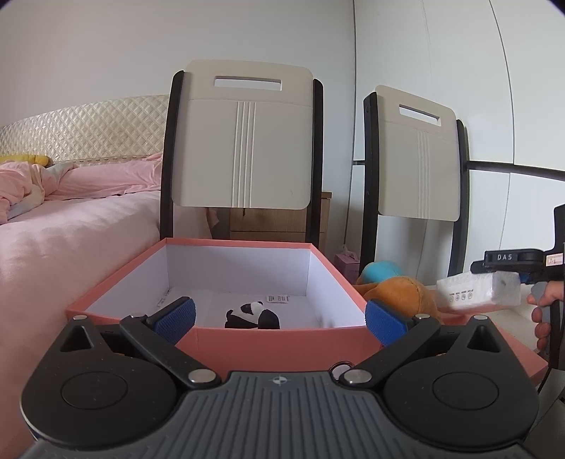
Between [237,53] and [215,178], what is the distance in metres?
1.12

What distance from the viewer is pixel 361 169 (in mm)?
1339

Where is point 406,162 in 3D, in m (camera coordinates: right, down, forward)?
(0.307, -0.182, 0.573)

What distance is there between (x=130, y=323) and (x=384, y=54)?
4.631ft

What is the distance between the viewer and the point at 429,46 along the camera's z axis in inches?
26.54

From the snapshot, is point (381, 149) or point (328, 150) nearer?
point (381, 149)

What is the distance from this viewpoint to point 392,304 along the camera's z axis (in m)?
0.31

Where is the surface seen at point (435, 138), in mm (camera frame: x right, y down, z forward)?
(415, -263, 582)

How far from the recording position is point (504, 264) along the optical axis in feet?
0.74

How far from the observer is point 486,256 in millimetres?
247

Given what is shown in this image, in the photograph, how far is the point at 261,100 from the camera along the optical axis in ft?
1.66

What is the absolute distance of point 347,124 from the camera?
4.515 ft

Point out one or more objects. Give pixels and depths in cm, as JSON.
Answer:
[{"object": "open pink box", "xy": [226, 341], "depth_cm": 19.8}, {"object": "small panda plush", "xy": [253, 315], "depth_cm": 34.8}]

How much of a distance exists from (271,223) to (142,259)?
2.181 ft

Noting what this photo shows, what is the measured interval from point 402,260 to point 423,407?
3.396ft

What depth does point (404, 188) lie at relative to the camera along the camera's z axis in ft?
1.90

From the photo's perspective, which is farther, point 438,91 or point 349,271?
point 349,271

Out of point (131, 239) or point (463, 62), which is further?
point (463, 62)
